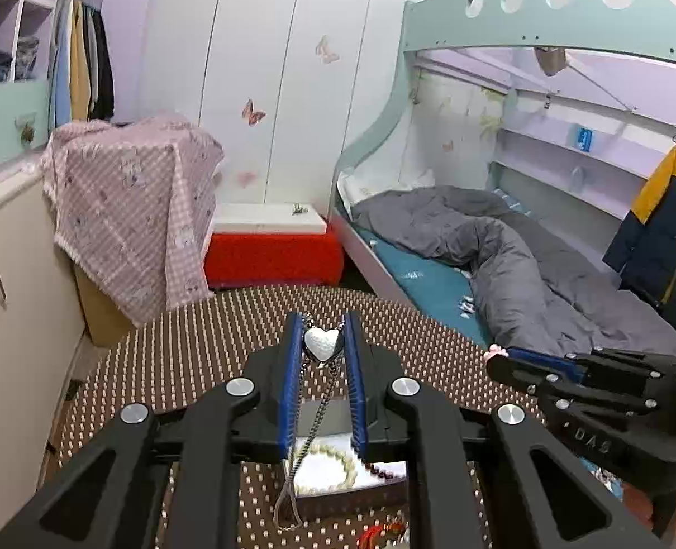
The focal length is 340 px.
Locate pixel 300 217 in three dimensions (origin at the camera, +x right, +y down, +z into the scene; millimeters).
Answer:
(-187, -288, 1723)

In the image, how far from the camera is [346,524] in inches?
9.74

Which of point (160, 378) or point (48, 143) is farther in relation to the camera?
point (48, 143)

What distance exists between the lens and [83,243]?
3.075 feet

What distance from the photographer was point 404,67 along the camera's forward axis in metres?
1.648

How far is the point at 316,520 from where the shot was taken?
0.808ft

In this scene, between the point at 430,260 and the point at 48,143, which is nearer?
the point at 48,143

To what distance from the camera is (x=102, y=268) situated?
0.991 metres

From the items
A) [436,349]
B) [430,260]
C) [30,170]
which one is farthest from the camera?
[430,260]

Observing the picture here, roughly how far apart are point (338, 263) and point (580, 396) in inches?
64.35

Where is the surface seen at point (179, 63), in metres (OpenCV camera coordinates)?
(-0.771, -1.007, 1.312)

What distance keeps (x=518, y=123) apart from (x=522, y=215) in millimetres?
810

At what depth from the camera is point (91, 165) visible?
839mm

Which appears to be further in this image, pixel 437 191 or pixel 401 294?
pixel 437 191

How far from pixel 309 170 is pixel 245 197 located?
0.385m

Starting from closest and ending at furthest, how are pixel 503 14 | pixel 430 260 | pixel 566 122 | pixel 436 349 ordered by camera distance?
pixel 436 349
pixel 503 14
pixel 430 260
pixel 566 122

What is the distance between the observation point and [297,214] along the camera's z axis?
68.86 inches

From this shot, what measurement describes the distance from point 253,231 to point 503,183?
1729mm

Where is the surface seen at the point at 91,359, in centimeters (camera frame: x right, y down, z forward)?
(-99.0, 38.2, 111.7)

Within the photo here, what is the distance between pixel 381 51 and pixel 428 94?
39.0 centimetres

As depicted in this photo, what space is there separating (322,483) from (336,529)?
0.050 metres

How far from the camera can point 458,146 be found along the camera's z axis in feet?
6.621

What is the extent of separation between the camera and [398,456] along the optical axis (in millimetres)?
70
